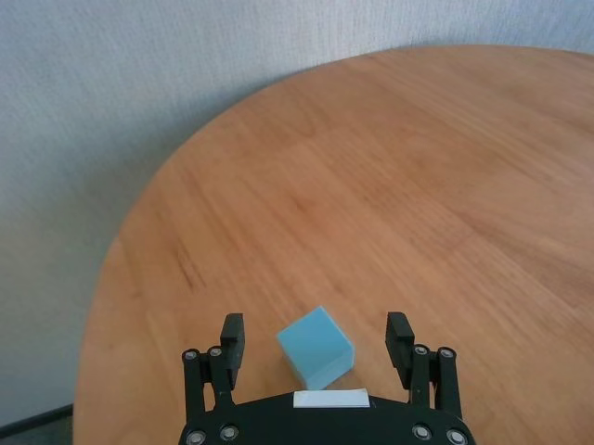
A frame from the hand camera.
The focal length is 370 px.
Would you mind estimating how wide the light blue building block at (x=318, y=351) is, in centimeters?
~3.1 cm.
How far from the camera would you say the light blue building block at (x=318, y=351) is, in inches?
~7.4 in.
